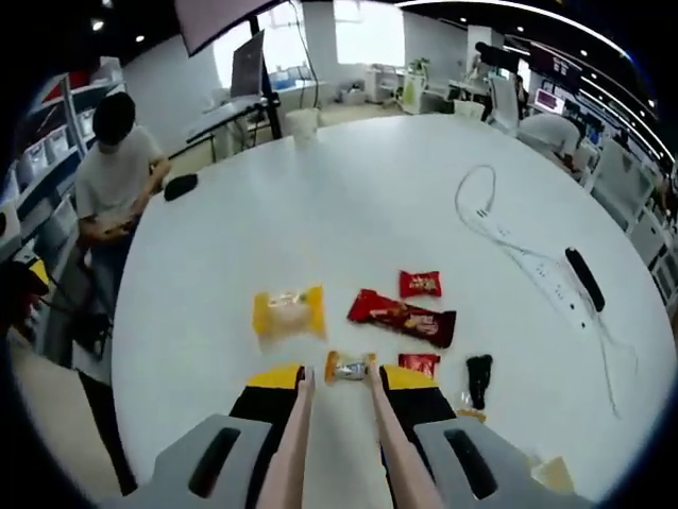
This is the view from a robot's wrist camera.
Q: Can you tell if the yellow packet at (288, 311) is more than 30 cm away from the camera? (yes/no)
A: no
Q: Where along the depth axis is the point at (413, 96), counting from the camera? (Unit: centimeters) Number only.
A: 284.8
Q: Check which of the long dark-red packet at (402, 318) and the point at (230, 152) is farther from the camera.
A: point at (230, 152)
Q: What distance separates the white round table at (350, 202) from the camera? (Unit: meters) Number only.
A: 0.319
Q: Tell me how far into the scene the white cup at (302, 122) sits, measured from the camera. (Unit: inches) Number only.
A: 17.3
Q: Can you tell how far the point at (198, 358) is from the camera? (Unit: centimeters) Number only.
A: 18.1
